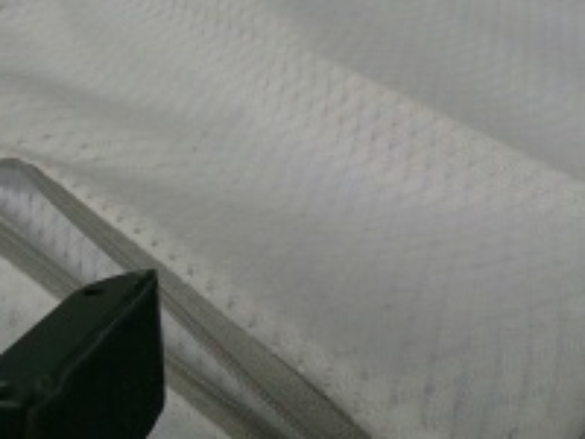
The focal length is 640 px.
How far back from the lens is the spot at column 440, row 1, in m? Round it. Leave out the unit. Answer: 0.26
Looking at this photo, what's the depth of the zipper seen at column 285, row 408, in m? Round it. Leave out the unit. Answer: 0.13
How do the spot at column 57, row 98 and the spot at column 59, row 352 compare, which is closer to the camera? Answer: spot at column 59, row 352
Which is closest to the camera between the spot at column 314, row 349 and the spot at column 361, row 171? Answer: spot at column 314, row 349
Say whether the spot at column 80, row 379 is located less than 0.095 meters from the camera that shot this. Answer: yes
